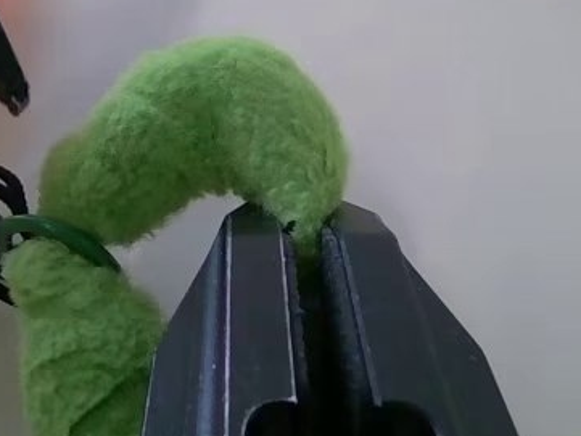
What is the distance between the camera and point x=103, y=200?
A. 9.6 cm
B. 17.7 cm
A
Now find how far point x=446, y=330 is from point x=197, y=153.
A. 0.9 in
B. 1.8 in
B
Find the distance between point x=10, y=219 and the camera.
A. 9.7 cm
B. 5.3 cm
A
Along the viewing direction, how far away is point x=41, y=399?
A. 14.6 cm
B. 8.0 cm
B
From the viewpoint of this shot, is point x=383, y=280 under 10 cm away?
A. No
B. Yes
B
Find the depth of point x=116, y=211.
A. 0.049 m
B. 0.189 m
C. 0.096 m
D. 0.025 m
C
